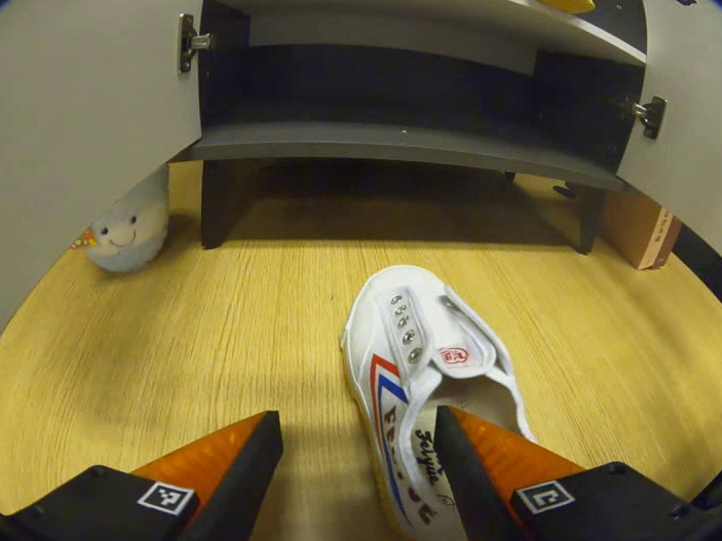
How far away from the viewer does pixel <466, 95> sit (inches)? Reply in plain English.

From the viewpoint of this photo, pixel <466, 95> is 18.6 inches away.

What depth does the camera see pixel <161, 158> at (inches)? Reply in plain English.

The depth of pixel <161, 158> is 7.5 inches.

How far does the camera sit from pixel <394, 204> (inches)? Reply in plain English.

The distance from the camera to pixel <394, 204> is 17.4 inches.

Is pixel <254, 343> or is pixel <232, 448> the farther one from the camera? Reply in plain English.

Of pixel <254, 343> and pixel <232, 448>, the camera is farther from pixel <254, 343>.

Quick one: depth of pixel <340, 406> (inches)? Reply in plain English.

The camera is separated from pixel <340, 406> by 8.2 inches.

